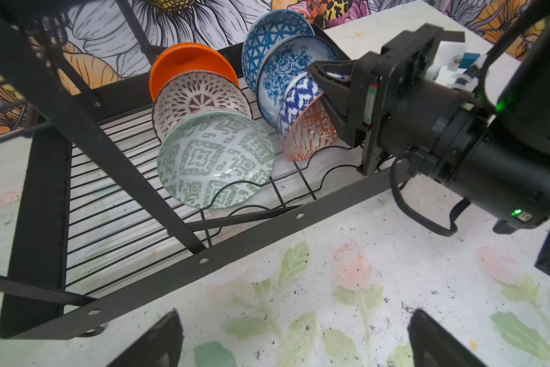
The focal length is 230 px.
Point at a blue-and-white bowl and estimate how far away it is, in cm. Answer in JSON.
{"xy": [299, 50], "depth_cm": 27.3}
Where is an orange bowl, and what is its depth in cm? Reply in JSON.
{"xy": [184, 57], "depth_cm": 28.5}
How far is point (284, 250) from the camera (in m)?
0.27
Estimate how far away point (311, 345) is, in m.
0.23
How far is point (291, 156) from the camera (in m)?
0.27
